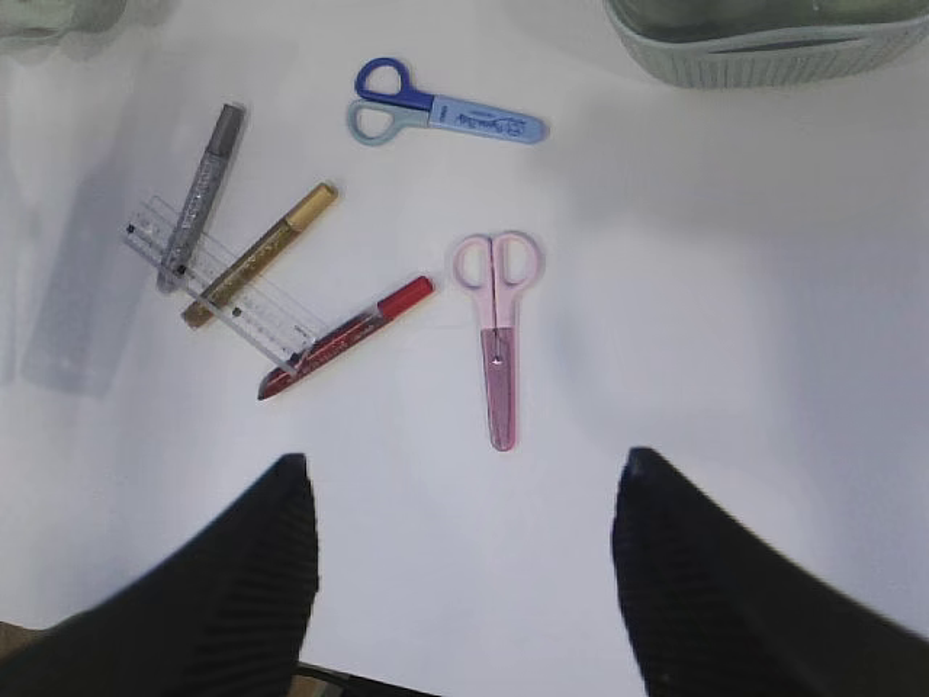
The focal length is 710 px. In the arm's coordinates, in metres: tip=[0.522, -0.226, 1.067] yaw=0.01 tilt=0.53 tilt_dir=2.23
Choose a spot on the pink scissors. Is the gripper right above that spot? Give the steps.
Pink scissors: pixel (495, 291)
Where the gripper would land: (622, 360)
Gap right in the picture ≈ -0.072 m
Gap up in the picture ≈ 0.038 m
Picture right, in the arm's axes = (cos(yaw), sin(yaw)) = (cos(0.01), sin(0.01)) = (1.000, 0.010)
Picture up, in the arm's axes = (-sin(yaw), cos(yaw)) = (-0.010, 1.000)
Move = gap right · picture right + gap up · picture up = -0.072 · (1.000, 0.010) + 0.038 · (-0.010, 1.000) = (-0.072, 0.037) m
Target = tip + move = (0.522, -0.226) + (-0.072, 0.037) = (0.450, -0.189) m
Length of the move = √((-0.072)² + 0.037²) = 0.081 m
Lined up (within 0.02 m)? 0.081 ≥ 0.02, so no
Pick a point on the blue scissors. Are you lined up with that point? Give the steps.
Blue scissors: pixel (411, 108)
Where the gripper would land: (622, 360)
Gap right in the picture ≈ -0.125 m
Gap up in the picture ≈ 0.148 m
Picture right, in the arm's axes = (cos(yaw), sin(yaw)) = (cos(0.01), sin(0.01)) = (1.000, 0.010)
Picture up, in the arm's axes = (-sin(yaw), cos(yaw)) = (-0.010, 1.000)
Move = gap right · picture right + gap up · picture up = -0.125 · (1.000, 0.010) + 0.148 · (-0.010, 1.000) = (-0.126, 0.147) m
Target = tip + move = (0.522, -0.226) + (-0.126, 0.147) = (0.396, -0.079) m
Length of the move = √((-0.126)² + 0.147²) = 0.194 m
Lined up (within 0.02 m)? 0.194 ≥ 0.02, so no
